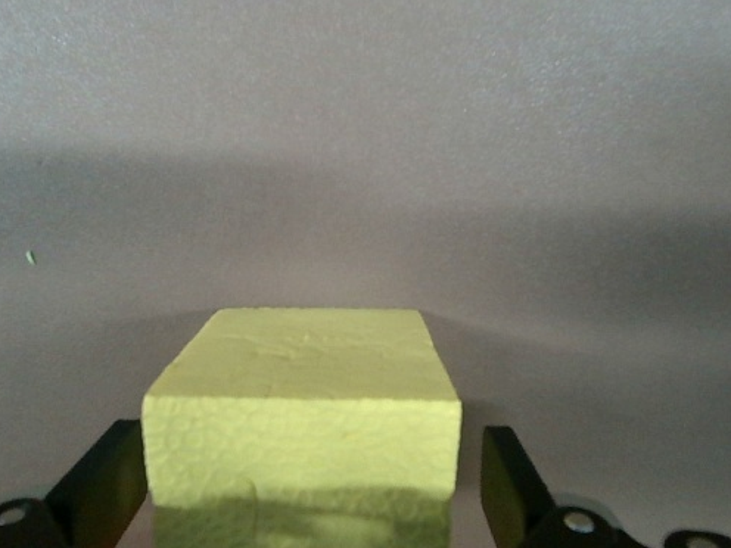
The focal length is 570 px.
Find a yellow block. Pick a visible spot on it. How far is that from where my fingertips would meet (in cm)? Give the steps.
Where the fingertips would meet: at (315, 455), depth ≈ 16.4 cm
Yellow block: at (302, 427), depth ≈ 10.7 cm
Forward = object depth − fingertip depth = 10.7 − 16.4 = -5.7 cm
Right of the fingertips ≈ 0.1 cm
Down from the fingertips ≈ -2.7 cm
Distance = √(forward² + right² + down²) = √((-5.7)² + 0.1² + (-2.7)²) = 6.3 cm
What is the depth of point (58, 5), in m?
0.150
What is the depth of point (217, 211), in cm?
15.9
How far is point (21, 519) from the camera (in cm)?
10.3
